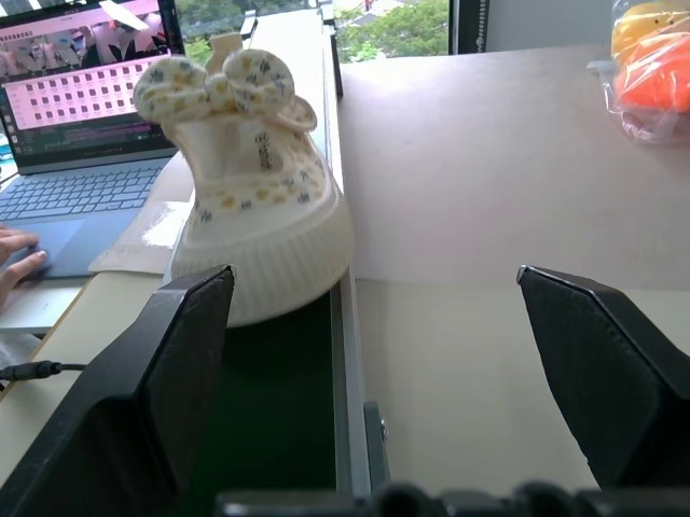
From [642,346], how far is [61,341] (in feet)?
0.926

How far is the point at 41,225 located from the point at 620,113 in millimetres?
666

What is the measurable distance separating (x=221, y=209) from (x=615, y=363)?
14.2 centimetres

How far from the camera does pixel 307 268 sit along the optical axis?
160mm

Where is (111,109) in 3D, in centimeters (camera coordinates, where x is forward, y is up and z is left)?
(62.3, 22.5, 35.1)

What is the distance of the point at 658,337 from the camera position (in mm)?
67

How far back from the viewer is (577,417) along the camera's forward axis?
0.262 ft

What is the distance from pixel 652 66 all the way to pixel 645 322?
1.133 ft

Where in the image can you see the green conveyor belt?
[274,432]

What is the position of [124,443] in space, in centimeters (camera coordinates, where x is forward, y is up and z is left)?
(6.0, -2.7, 3.2)

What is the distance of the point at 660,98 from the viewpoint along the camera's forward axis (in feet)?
1.015

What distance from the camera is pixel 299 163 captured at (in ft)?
0.599

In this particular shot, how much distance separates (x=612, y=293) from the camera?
77 millimetres

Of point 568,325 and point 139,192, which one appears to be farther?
point 139,192

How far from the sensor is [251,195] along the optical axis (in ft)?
0.560

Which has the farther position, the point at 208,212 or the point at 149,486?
the point at 208,212

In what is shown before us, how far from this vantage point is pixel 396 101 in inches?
17.65

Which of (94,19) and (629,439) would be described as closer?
(629,439)
